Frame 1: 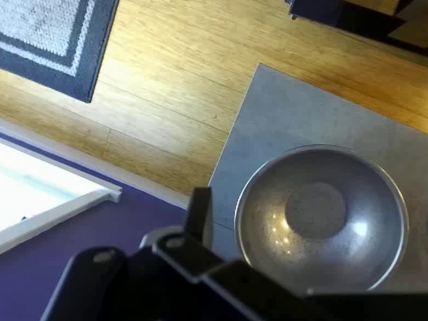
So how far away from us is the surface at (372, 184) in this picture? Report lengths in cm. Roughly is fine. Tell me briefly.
Close to 46 centimetres.
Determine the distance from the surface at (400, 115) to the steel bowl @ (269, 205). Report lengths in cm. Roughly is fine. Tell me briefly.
Estimated: 92 centimetres.
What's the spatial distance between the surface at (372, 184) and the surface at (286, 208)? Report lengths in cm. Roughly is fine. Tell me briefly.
I get 12 centimetres.
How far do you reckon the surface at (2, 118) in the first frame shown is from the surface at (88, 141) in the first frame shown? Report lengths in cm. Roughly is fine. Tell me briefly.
35 centimetres
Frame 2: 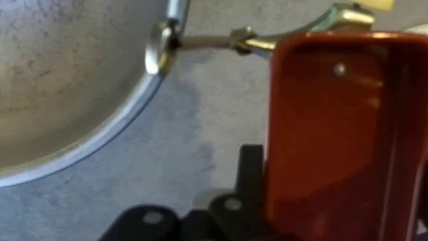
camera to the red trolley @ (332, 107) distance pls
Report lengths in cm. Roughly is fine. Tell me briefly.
The camera is 15 centimetres from the red trolley @ (332, 107).
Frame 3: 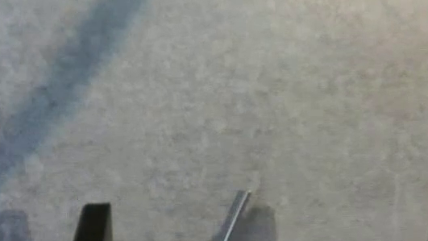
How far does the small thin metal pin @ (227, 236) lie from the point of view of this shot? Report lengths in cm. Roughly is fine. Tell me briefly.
Looks like 21 centimetres.
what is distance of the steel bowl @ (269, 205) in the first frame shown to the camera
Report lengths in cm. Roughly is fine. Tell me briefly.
I'd say 52 centimetres.
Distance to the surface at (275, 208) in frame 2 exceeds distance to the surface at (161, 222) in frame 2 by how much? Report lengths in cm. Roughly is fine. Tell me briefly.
5 centimetres, approximately.
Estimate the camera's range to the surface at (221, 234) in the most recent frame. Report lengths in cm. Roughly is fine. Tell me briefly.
Looks like 21 centimetres.
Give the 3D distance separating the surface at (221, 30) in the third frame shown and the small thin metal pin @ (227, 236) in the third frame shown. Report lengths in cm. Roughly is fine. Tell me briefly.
About 7 centimetres.
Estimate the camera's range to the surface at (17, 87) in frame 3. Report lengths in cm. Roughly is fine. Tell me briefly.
Looks like 19 centimetres.
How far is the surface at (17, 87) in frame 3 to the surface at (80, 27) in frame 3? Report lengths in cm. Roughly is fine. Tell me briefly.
It's about 3 centimetres.
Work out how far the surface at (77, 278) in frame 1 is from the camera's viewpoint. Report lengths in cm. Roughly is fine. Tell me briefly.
The camera is 10 centimetres from the surface at (77, 278) in frame 1.
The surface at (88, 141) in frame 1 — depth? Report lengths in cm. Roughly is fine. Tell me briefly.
It's 149 centimetres away.
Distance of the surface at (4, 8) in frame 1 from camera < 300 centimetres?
Yes.
